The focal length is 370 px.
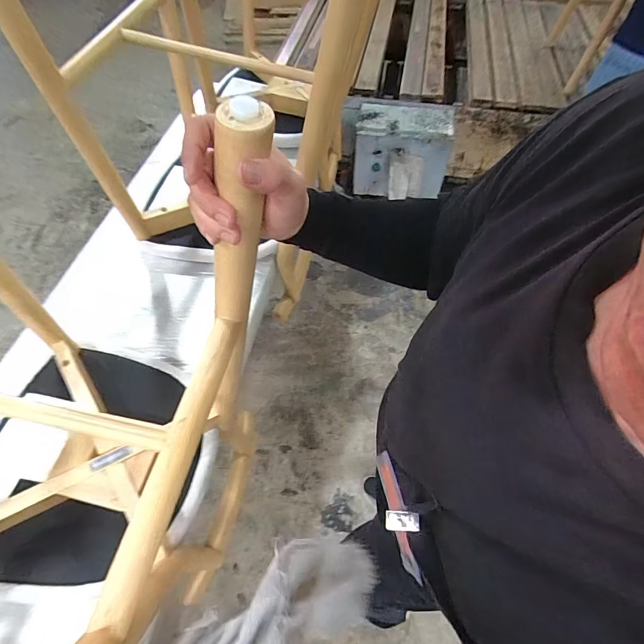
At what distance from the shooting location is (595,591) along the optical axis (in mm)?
166

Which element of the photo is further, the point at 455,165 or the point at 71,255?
the point at 71,255

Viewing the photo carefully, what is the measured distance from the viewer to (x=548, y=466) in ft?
0.616

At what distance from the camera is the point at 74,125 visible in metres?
0.685

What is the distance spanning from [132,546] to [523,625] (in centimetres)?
27.9

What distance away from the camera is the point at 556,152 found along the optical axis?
232mm

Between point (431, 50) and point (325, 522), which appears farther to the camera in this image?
point (431, 50)

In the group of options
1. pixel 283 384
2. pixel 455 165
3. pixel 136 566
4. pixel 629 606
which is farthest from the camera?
pixel 455 165

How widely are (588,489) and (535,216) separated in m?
0.160

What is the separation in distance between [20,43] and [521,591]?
876 mm

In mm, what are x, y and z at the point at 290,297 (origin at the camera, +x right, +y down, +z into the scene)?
(-96, -76, 1137)

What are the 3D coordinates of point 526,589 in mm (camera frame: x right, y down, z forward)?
(104, 136, 190)

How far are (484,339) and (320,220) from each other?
0.197 m

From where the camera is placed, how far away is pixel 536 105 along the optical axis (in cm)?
149.7

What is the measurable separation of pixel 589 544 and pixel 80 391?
0.757 meters

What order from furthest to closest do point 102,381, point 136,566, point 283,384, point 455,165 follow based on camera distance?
point 455,165 > point 283,384 > point 102,381 > point 136,566

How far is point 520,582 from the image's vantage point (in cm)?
19.3

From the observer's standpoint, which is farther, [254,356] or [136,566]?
[254,356]

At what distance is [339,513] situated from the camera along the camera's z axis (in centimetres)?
128.2

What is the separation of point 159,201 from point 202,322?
12.49 inches

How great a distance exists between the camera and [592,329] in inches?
7.63

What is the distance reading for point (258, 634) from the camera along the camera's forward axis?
0.357 m

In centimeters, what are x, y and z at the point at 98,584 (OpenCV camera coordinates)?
(-33.9, 39.7, 56.7)
